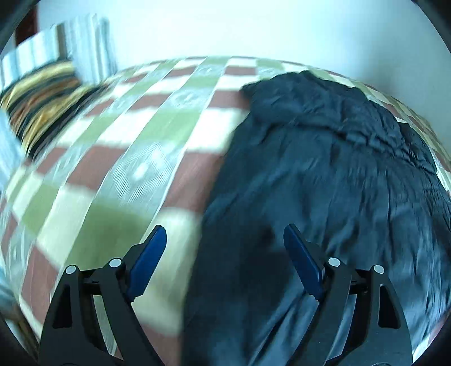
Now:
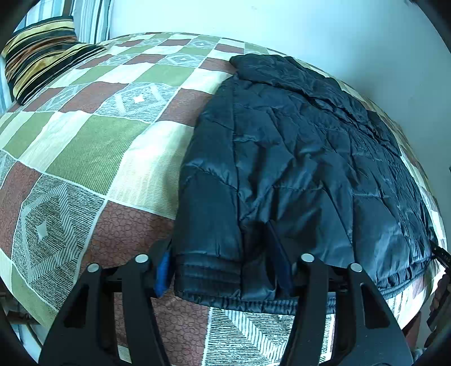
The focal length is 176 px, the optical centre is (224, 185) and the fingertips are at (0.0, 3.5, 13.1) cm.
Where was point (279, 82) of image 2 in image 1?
[301, 121]
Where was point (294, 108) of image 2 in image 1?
[324, 160]
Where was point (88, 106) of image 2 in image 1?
[91, 179]
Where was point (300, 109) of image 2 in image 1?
[331, 159]
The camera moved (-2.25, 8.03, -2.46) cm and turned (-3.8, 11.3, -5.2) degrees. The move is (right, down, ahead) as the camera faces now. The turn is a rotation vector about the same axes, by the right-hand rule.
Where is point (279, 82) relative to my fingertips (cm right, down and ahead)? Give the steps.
Same point in image 1: (301, 121)
Lens distortion: too large to triangulate
Estimated depth ≈ 25.6 cm
Right of the camera ≈ 9.4 cm
Down from the camera ≈ -17.7 cm
From the fingertips = (right, down, depth) - fingertips = (9.4, -17.7, 25.6) - (0.0, 3.5, 13.1) = (9.4, -21.2, 12.5) cm
Would the fingertips close on that exact spot? no
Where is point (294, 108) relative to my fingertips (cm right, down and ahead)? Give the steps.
Same point in image 1: (324, 160)
Lens distortion: too large to triangulate
Estimated depth ≈ 22.5 cm
Right of the camera ≈ 10.3 cm
Down from the camera ≈ -11.3 cm
From the fingertips = (right, down, depth) - fingertips = (10.3, -11.3, 22.5) - (0.0, 3.5, 13.1) = (10.3, -14.8, 9.4) cm
Would the fingertips close on that exact spot? no
